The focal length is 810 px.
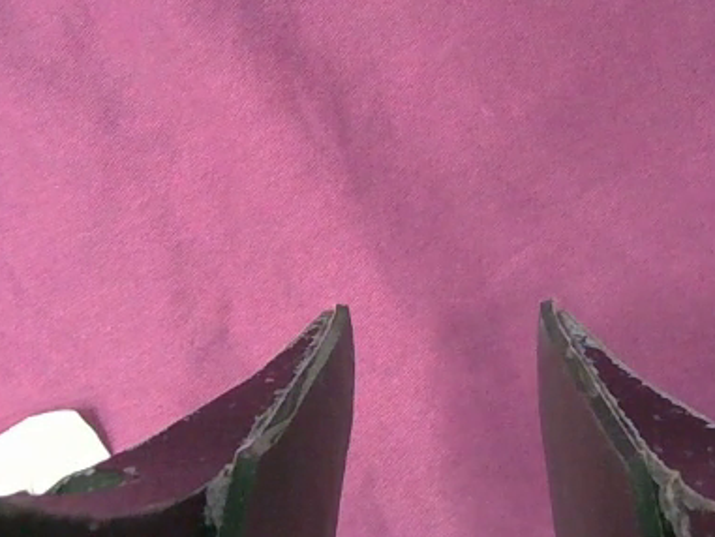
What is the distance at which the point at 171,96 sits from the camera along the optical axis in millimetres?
204

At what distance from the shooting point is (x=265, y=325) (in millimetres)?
212

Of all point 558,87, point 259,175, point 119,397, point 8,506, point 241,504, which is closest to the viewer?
point 8,506

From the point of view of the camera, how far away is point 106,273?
219 mm

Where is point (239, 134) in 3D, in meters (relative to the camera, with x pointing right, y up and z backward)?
(-0.028, 0.033, -0.202)

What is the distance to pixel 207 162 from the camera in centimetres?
20.6

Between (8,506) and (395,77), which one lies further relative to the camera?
(395,77)

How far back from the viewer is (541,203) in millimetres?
189

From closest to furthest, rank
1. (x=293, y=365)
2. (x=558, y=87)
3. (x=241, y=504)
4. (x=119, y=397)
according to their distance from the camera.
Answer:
(x=241, y=504), (x=293, y=365), (x=558, y=87), (x=119, y=397)

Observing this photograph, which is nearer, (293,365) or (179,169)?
(293,365)

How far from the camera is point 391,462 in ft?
0.70

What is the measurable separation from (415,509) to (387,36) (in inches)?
4.74

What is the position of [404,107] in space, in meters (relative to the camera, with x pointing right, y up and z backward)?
(0.011, 0.038, -0.191)

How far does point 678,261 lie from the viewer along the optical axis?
0.18 metres

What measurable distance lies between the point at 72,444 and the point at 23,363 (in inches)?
1.00

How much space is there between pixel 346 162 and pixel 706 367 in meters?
0.10

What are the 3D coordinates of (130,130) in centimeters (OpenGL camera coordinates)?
(-5.6, 3.5, -20.8)

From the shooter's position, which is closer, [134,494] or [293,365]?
[134,494]

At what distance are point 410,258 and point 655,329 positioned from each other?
0.06m

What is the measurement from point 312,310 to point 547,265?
2.36 inches

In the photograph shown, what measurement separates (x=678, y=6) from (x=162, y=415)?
165 millimetres

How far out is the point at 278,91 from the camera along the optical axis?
0.648 feet

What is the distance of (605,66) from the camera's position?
179mm
